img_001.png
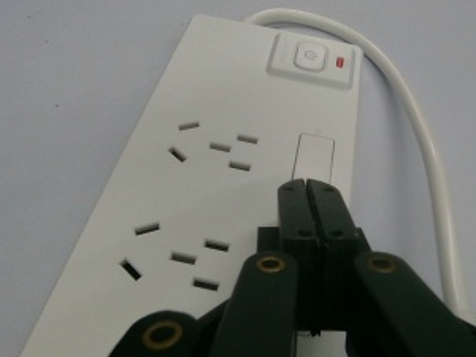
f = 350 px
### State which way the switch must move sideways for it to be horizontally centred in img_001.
left

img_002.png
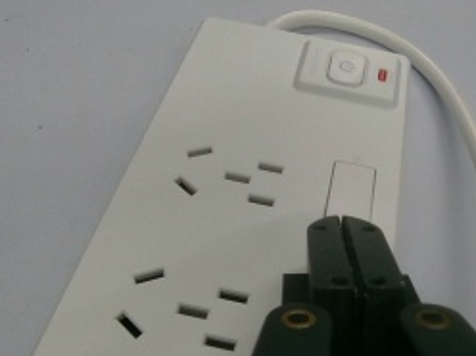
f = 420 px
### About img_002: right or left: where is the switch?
right

